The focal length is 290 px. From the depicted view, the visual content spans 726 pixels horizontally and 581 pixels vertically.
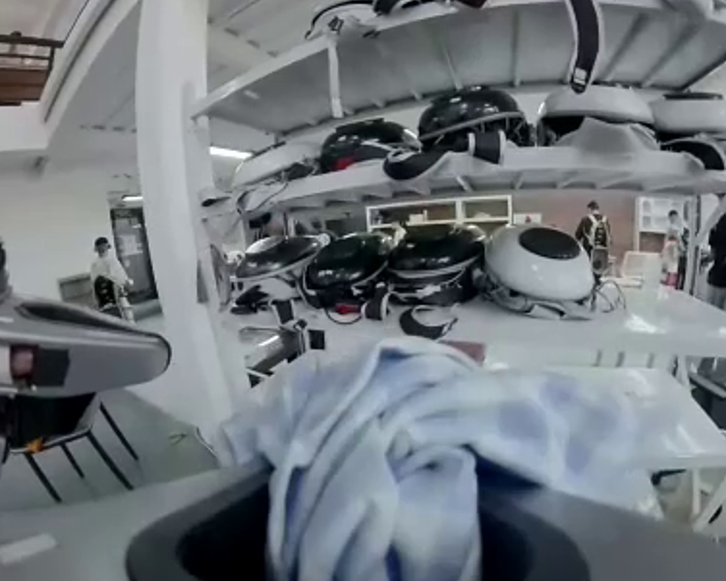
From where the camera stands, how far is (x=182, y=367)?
1203 millimetres

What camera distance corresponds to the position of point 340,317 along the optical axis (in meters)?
0.867

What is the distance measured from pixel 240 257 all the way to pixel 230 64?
65.59 inches

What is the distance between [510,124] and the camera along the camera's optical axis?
657mm

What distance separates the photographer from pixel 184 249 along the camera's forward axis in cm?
107.0

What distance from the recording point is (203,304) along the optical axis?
114.3 cm

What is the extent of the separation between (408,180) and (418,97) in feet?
2.425

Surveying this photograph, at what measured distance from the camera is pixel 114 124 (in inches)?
94.81

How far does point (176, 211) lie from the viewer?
103.0cm

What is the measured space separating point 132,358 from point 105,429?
7.183ft

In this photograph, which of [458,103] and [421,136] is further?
[421,136]

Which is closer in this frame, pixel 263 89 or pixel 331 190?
pixel 331 190

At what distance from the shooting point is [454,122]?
65.4 centimetres

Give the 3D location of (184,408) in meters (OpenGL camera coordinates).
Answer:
(-1.184, -0.758, -1.648)

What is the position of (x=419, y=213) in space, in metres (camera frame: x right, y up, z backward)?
(1.026, 1.406, -5.209)

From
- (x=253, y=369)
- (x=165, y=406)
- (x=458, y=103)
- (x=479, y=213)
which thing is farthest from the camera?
(x=479, y=213)

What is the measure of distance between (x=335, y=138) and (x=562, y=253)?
751mm
